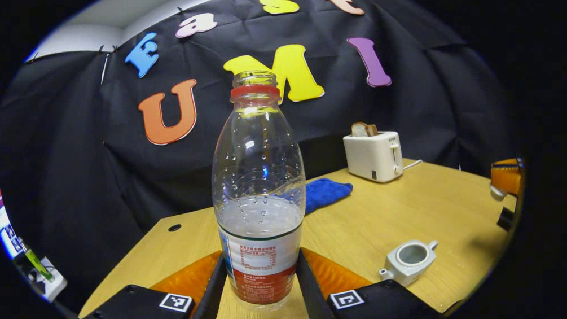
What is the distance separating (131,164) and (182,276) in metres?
0.769

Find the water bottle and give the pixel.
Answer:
(258, 197)

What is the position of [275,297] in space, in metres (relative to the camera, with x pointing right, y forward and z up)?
(-0.002, 0.097, -0.116)

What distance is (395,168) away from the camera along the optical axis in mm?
450

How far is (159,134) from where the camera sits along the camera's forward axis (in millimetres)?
582

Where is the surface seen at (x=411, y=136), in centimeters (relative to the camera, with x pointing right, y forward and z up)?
(59.1, 67.7, 13.9)

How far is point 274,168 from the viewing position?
0.090 m

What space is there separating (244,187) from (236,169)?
0.011 m

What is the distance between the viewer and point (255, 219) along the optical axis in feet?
0.284

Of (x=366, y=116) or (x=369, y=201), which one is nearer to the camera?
(x=369, y=201)

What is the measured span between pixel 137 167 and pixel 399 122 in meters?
1.162

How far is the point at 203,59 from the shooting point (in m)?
0.572

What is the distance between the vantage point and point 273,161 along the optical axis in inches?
3.53

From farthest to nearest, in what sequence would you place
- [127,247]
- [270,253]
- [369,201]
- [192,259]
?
[127,247]
[369,201]
[192,259]
[270,253]

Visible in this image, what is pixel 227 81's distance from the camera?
1.912 ft

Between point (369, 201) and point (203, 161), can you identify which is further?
point (203, 161)

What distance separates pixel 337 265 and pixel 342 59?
0.771 metres

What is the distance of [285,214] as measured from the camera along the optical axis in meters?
0.092
